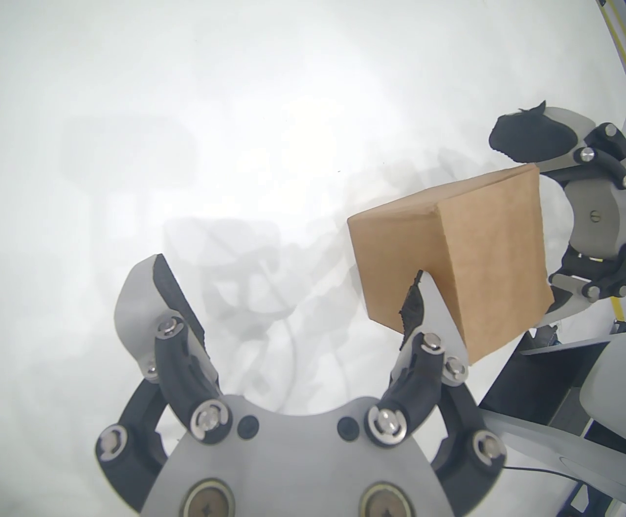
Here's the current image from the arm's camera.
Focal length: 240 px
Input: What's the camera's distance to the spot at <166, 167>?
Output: 13.6 centimeters.
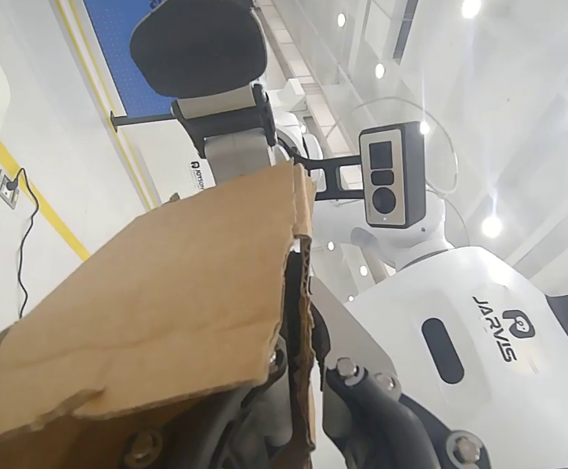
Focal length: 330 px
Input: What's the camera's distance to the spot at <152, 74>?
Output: 16.4 centimeters.
